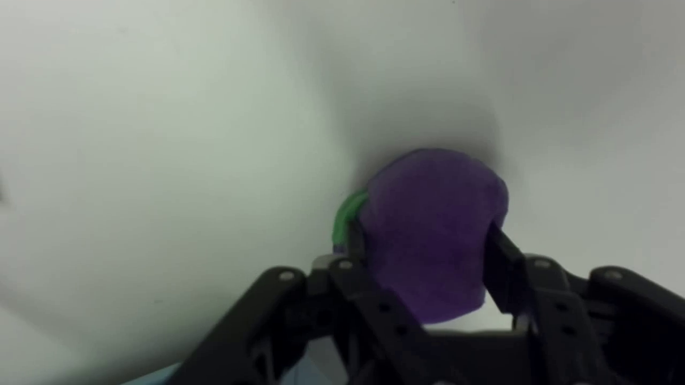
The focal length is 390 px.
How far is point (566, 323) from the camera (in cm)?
9.0
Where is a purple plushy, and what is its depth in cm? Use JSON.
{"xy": [436, 224], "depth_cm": 15.5}
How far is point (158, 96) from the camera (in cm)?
17.0
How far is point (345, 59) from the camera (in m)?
0.17
